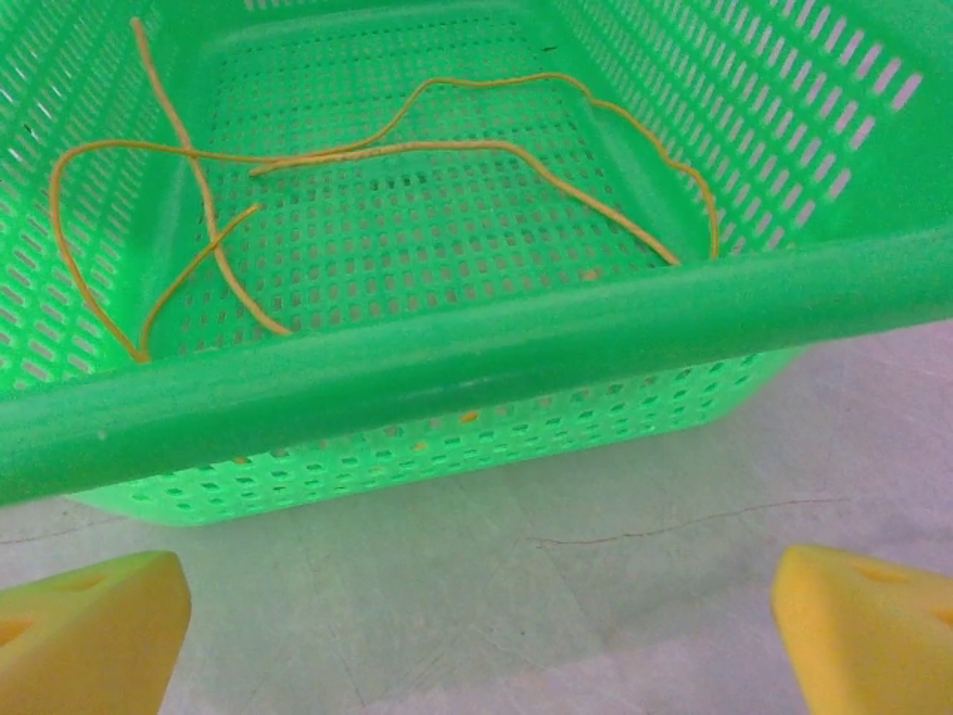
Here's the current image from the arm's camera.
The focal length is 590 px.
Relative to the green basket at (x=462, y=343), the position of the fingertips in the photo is lower.
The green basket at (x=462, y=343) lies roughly 1.7 inches from the fingertips.
